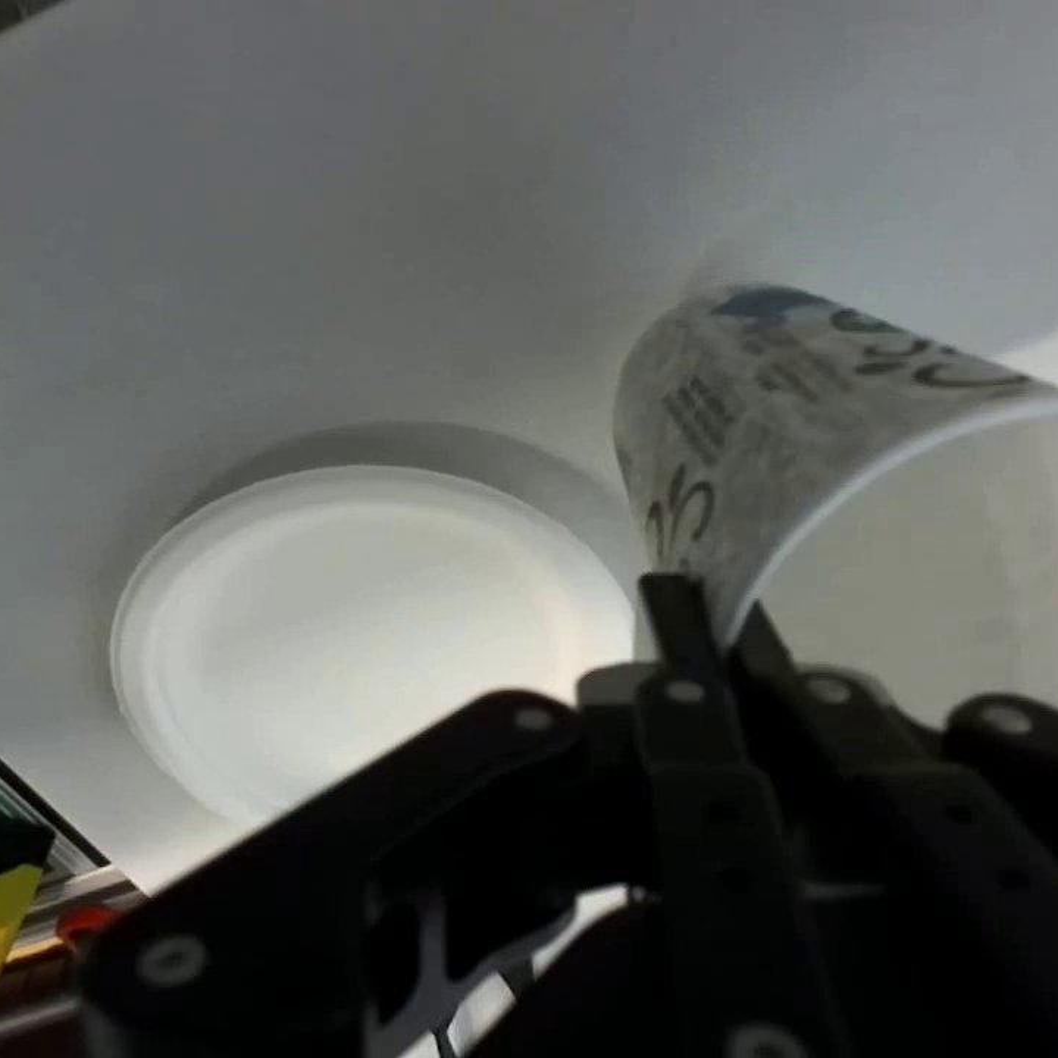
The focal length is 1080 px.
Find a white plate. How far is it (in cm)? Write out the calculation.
Location: (366, 592)
Opposite edges: (123, 706), (567, 531)
Apparent size = √((567 − 123)² + (706 − 531)²) = 477 px
True size ≈ 14.2 cm
Distance = focal length × true size / apparent size = 1080 × 14.2 / 477 = 32.2 cm
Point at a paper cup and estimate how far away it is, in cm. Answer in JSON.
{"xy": [889, 450], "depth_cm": 13.9}
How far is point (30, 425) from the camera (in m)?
0.272
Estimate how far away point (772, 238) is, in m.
0.253
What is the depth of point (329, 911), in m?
0.090
